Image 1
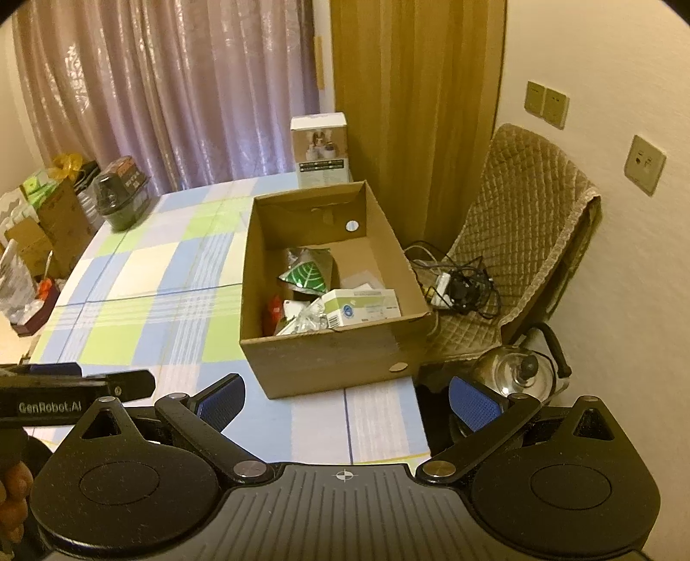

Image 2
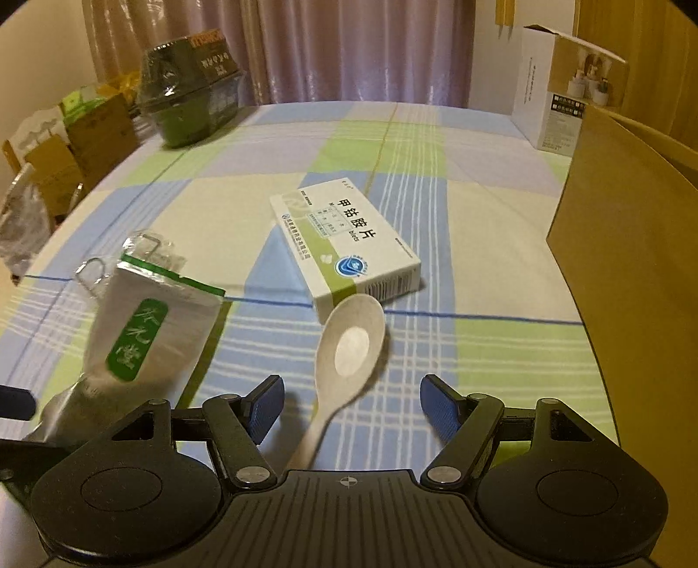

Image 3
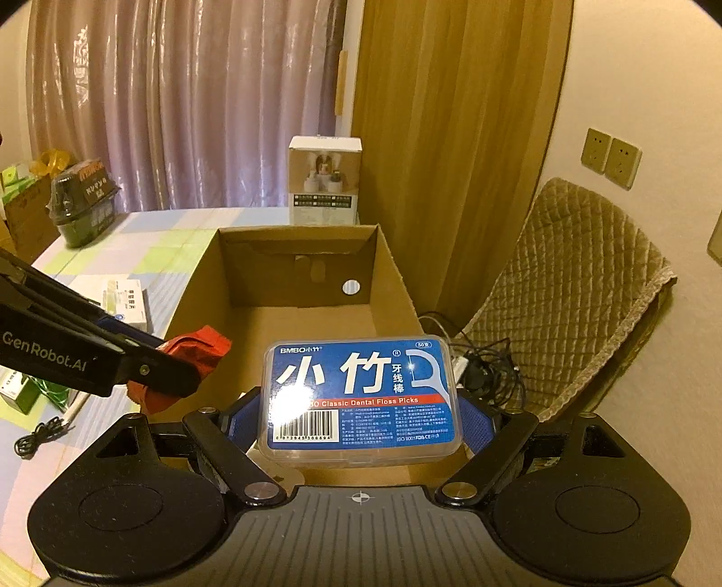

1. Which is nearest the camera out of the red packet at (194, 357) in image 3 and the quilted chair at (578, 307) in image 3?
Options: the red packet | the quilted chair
the red packet
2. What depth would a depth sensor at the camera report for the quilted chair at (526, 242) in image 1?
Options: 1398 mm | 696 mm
696 mm
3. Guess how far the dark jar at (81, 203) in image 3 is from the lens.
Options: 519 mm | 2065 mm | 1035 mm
519 mm
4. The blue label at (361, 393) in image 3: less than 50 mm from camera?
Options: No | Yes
No
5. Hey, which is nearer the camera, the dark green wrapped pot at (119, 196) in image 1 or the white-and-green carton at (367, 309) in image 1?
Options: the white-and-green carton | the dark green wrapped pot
the white-and-green carton
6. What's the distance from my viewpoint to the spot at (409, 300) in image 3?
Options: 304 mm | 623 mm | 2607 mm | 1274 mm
304 mm
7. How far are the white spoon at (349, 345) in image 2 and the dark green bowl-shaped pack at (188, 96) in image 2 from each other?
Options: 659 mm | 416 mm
416 mm
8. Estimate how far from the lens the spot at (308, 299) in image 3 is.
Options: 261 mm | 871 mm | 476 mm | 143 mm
476 mm
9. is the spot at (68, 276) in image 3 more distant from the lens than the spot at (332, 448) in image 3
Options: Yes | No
Yes
